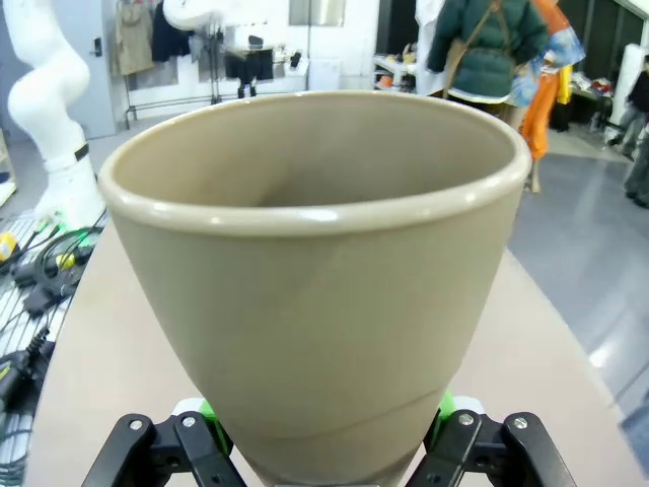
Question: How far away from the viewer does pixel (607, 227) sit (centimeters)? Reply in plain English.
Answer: The range from the camera to pixel (607, 227) is 221.8 cm.

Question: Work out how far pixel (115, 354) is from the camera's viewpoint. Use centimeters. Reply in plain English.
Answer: The camera is separated from pixel (115, 354) by 33.8 cm.

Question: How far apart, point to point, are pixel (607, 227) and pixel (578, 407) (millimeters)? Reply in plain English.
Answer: The Euclidean distance from pixel (607, 227) to pixel (578, 407) measures 2716 mm.

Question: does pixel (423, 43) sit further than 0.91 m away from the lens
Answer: Yes

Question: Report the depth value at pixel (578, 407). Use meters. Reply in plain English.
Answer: Relative to the camera, pixel (578, 407) sits at a depth of 0.299 m.

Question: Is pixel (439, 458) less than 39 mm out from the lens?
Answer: No

